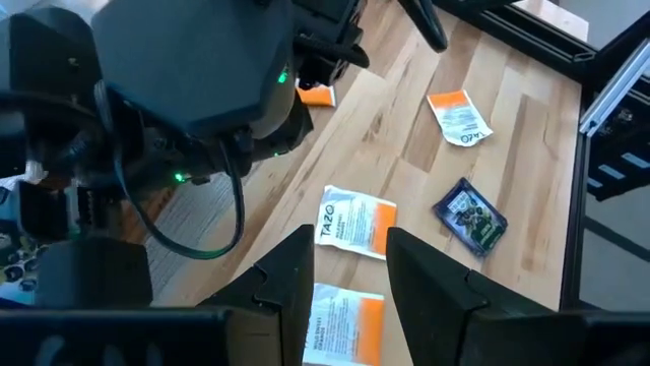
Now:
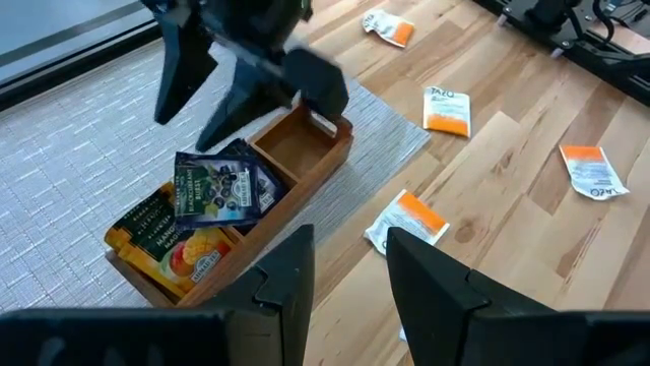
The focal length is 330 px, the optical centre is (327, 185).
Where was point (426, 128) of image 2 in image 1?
hidden
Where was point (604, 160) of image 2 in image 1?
[469, 103]
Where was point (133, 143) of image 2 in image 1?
out of view
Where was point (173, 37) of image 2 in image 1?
moved
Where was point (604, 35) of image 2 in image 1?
out of view
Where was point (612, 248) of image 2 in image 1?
[486, 192]
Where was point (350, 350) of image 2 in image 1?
out of view
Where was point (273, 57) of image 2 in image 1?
moved
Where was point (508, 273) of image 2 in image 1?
hidden
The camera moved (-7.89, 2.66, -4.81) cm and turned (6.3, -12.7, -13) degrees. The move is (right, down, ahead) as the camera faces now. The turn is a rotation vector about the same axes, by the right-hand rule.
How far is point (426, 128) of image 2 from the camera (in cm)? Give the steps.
Match in image 1: hidden, so can't triangulate
Depth by eye: about 44.2 cm
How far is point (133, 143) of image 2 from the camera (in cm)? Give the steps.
Match in image 1: out of view, so can't triangulate
Depth by eye: about 37.6 cm
